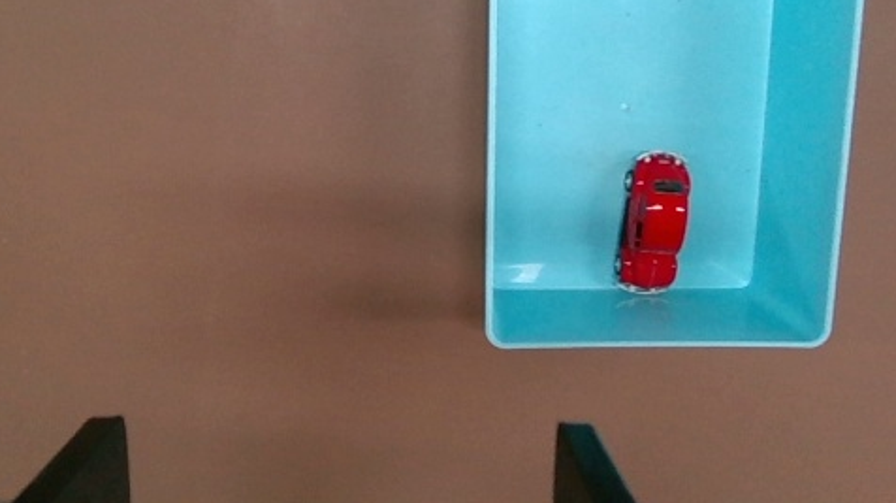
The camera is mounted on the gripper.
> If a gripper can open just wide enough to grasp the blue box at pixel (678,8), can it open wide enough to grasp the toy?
Yes
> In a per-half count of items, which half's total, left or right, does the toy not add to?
Left
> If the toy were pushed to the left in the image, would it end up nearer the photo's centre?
Yes
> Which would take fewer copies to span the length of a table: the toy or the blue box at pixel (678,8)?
The blue box
